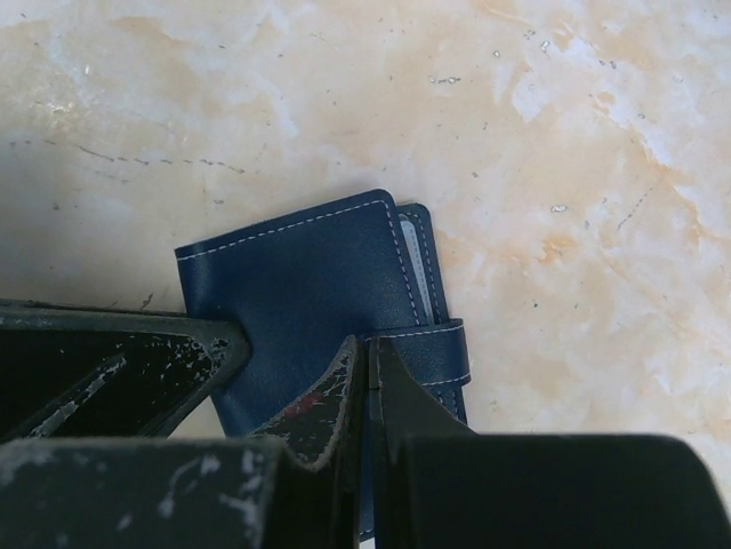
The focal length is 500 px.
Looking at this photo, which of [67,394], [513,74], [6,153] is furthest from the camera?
[513,74]

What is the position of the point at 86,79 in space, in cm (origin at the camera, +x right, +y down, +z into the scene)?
(-8.5, -6.0, 15.3)

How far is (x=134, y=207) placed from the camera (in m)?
0.16

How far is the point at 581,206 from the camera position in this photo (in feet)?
0.60

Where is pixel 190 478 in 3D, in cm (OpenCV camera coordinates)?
(-1.1, 1.3, 3.2)

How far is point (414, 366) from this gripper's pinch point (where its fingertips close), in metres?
0.02

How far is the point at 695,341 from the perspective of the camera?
0.633 ft

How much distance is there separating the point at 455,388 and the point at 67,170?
0.14m

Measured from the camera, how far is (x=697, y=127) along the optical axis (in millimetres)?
188

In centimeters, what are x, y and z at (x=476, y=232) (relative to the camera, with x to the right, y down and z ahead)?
(4.0, -1.5, 17.6)

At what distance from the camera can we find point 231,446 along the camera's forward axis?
0.110 feet

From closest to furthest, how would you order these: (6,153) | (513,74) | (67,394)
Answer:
1. (67,394)
2. (6,153)
3. (513,74)

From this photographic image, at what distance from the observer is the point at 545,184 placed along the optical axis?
0.18 meters

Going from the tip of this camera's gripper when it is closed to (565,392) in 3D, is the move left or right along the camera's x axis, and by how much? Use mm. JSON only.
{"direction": "right", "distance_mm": 75}

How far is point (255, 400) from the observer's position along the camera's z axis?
15.8 centimetres

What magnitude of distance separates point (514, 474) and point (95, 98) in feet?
0.55

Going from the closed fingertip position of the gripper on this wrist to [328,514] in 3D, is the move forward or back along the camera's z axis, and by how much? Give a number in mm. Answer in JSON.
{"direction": "back", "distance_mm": 97}

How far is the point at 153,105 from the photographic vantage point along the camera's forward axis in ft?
0.52

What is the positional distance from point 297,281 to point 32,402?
7.3 cm

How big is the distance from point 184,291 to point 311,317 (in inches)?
1.61

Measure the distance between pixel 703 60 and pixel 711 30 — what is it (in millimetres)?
12

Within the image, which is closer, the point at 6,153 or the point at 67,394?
the point at 67,394

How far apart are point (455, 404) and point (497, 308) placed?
1.49 inches

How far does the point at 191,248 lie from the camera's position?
0.16 m

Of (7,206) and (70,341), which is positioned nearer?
(70,341)

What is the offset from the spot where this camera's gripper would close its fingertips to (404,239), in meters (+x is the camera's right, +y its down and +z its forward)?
(0.011, -0.032, 0.008)

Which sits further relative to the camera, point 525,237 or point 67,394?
point 525,237
